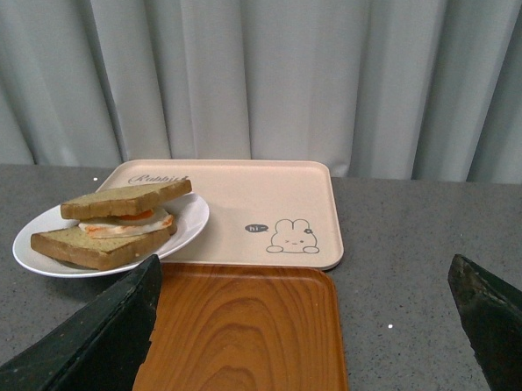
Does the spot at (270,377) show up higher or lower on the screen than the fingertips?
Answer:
lower
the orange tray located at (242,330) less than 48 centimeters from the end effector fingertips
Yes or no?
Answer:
yes
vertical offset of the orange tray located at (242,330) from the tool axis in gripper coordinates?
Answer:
down by 23.2 centimeters
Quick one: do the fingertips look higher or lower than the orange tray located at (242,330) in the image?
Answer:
higher
